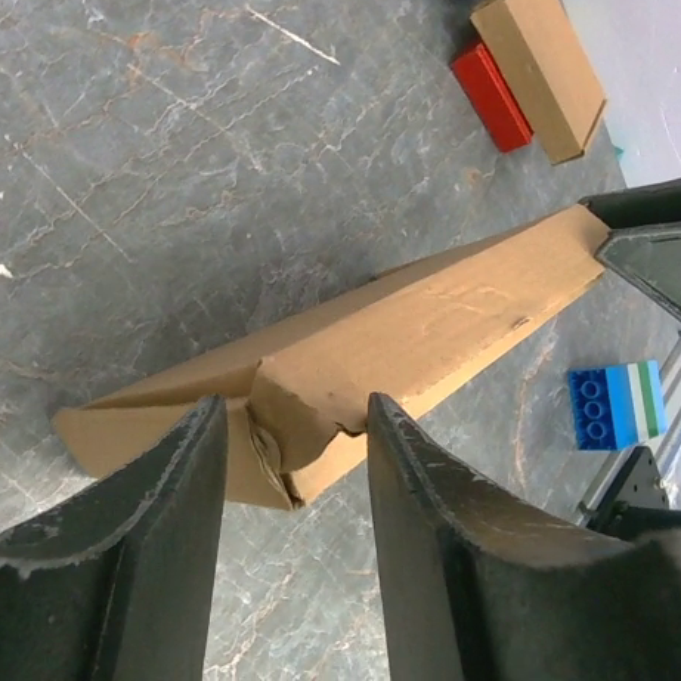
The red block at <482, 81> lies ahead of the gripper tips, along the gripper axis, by 34.7 cm.
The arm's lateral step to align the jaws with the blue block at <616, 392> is 24.6 cm right.
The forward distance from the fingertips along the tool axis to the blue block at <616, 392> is 19.2 cm.
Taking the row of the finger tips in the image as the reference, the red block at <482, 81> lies above it.
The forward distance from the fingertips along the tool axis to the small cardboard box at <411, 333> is 3.3 cm.
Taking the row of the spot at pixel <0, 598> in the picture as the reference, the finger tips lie above it.
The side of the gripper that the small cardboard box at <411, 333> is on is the right.
